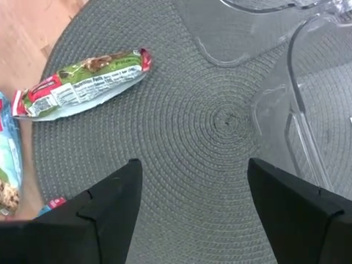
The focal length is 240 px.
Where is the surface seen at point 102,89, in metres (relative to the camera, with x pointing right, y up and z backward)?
(-0.068, 0.039, -0.221)

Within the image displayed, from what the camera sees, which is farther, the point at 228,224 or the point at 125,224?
the point at 228,224

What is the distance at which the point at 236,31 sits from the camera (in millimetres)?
239

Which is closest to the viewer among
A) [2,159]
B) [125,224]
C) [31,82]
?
[125,224]

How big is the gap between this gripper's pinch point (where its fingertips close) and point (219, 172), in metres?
0.12

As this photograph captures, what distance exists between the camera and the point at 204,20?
24.1 centimetres

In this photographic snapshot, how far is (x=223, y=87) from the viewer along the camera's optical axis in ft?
0.76

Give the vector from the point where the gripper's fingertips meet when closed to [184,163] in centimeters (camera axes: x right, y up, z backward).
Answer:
(-0.4, -1.1, -11.6)

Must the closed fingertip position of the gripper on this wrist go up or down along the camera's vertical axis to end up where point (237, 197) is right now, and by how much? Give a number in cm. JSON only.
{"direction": "down", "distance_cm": 4.2}

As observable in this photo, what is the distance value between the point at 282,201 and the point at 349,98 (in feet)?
0.68

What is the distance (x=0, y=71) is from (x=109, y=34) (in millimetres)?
116

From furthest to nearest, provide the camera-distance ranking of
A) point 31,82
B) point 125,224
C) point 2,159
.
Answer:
point 31,82
point 2,159
point 125,224

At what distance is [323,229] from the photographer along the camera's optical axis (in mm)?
59

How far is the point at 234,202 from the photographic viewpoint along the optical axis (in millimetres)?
220

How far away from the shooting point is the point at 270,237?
0.09 m

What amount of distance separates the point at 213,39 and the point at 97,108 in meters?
0.13

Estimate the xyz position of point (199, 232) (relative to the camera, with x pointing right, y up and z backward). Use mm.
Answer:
(22, -92, -218)

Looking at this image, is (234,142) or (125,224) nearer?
(125,224)

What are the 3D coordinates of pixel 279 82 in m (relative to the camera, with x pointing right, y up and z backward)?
(0.102, 0.048, -0.231)

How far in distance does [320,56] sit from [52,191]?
0.29 metres

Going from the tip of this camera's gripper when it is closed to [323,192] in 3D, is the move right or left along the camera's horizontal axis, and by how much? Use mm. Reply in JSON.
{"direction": "right", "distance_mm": 32}

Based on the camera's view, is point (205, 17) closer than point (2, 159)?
No

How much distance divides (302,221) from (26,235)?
67 millimetres

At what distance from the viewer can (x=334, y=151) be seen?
22.2 centimetres

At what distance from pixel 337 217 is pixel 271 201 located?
0.03 metres

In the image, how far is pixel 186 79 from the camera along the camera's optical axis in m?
0.23

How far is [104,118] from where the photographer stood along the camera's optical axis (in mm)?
232
